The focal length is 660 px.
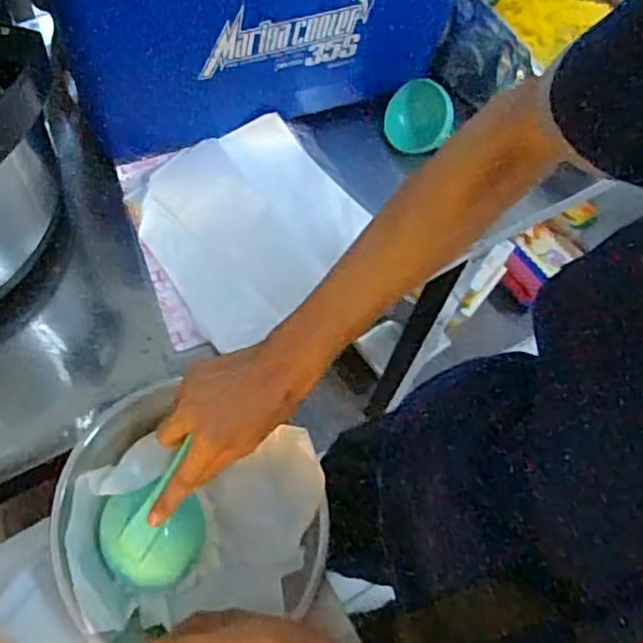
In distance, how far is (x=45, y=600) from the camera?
62.3 centimetres

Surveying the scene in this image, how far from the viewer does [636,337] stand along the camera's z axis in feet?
1.60

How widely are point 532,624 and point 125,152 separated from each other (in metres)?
0.66

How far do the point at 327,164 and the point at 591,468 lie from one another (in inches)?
19.96

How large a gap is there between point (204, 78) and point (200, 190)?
151mm

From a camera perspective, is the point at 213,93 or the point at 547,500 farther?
the point at 213,93

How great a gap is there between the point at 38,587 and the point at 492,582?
0.40 metres

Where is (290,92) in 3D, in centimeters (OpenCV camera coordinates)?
(-4.0, -29.9, 81.7)

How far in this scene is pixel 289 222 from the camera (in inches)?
32.86

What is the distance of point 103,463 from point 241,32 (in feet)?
1.57

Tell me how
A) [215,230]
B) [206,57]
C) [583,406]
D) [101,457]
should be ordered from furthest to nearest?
[215,230], [206,57], [101,457], [583,406]

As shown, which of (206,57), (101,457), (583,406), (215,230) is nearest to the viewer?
(583,406)

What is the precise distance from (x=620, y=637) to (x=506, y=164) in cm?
30.1

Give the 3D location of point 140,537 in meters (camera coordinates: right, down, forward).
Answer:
(-0.161, 0.183, 0.595)

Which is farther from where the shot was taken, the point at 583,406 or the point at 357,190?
the point at 357,190

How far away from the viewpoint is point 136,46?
0.67 metres

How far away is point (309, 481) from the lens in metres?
0.62

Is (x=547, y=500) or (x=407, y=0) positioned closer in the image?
(x=547, y=500)

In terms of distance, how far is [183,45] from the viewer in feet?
2.25

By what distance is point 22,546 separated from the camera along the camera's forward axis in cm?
64.1

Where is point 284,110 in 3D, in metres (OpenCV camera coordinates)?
(-0.050, -0.289, 0.857)

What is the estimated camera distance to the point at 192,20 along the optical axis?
653 millimetres

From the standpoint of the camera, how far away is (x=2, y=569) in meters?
0.63
